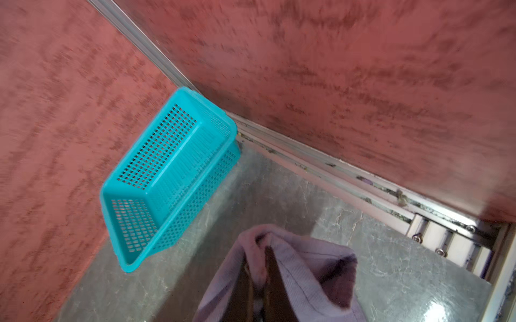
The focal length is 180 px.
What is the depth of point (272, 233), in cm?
10.1
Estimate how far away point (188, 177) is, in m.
0.505
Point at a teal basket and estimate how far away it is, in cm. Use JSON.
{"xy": [158, 188], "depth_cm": 53.7}
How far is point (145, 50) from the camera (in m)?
0.465
